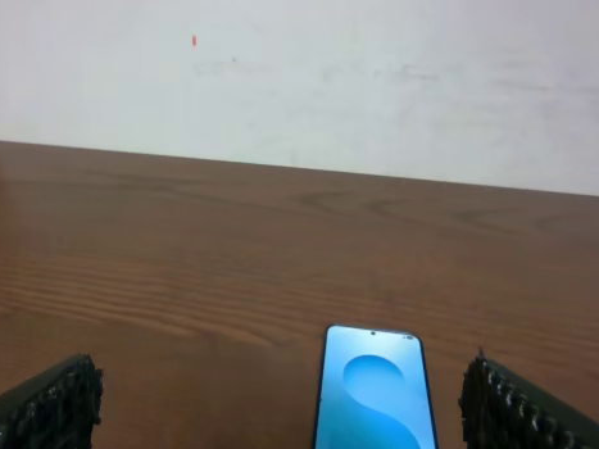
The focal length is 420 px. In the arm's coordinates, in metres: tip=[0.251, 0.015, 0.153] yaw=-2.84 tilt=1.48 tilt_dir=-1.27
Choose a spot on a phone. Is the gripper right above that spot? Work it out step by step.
Phone: pixel (375, 412)
Spot straight below the gripper: below the image
Offset right in the image ~ 0.067 m
Offset up in the image ~ 0.103 m
Image right, in the arm's axes = (cos(yaw), sin(yaw)) = (cos(-2.84), sin(-2.84)) = (-0.955, -0.297)
Image up, in the arm's axes = (-sin(yaw), cos(yaw)) = (0.297, -0.955)
Move = offset right * image right + offset up * image up = 0.067 * (-0.955, -0.297) + 0.103 * (0.297, -0.955) = (-0.033, -0.118) m
New position = tip + move = (0.251, 0.015) + (-0.033, -0.118) = (0.218, -0.103) m
Length of the move = sqrt((-0.033)**2 + (-0.118)**2) = 0.123 m
Lined up (within 0.02 m)? 0.123 >= 0.02, so no
